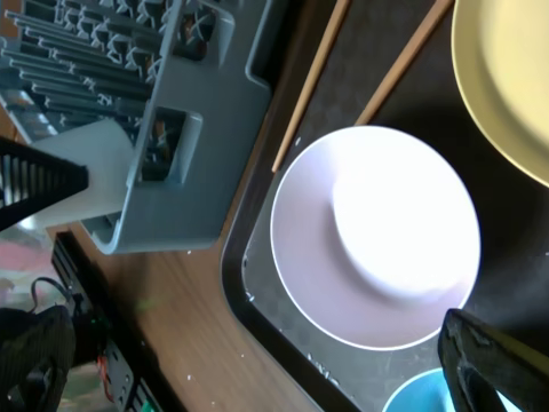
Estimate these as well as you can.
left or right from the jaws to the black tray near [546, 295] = Right.
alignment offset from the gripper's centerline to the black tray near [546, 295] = Right: 5.7 in, then down: 1.8 in.
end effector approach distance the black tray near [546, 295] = 2.9 in.
